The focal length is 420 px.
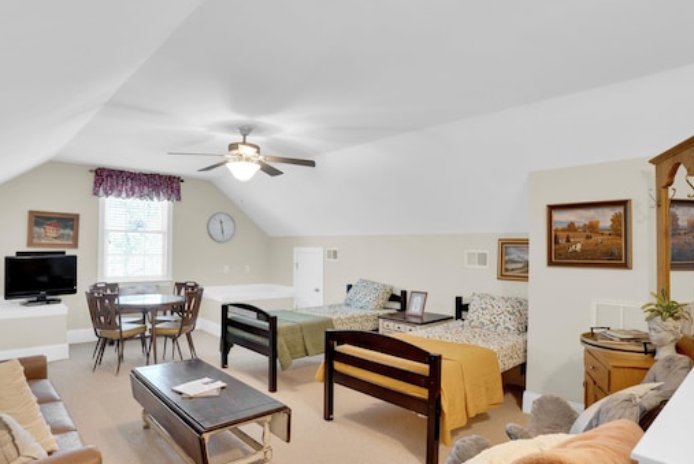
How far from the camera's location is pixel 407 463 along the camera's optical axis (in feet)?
9.12

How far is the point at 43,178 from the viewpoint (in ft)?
18.5

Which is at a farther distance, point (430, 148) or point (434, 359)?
point (430, 148)

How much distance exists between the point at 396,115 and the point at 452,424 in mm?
2400

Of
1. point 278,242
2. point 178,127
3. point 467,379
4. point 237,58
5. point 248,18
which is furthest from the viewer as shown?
point 278,242

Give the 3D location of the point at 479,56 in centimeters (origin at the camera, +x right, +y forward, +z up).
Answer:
(76, 247, 101)

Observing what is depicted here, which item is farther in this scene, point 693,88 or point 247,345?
point 247,345

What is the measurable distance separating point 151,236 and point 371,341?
188 inches

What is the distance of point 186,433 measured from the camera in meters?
2.40

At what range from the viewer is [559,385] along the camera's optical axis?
11.5 ft

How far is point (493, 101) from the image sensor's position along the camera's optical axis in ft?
10.5

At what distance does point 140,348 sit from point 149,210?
84.7 inches

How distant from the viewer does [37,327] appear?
488 cm

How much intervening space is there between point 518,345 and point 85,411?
3794 millimetres

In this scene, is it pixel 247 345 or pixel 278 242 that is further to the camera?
pixel 278 242

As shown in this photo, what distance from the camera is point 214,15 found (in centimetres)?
204

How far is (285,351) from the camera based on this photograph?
425cm

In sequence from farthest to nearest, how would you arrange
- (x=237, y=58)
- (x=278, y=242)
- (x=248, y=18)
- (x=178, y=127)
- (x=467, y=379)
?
(x=278, y=242) > (x=178, y=127) > (x=467, y=379) > (x=237, y=58) > (x=248, y=18)

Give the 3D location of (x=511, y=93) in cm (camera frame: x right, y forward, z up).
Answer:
(115, 302, 97)

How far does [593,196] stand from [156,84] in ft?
11.0

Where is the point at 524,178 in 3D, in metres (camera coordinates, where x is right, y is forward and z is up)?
(1.64, 3.95, 0.49)

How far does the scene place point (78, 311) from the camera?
5.87 metres

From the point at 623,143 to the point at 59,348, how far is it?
616 cm
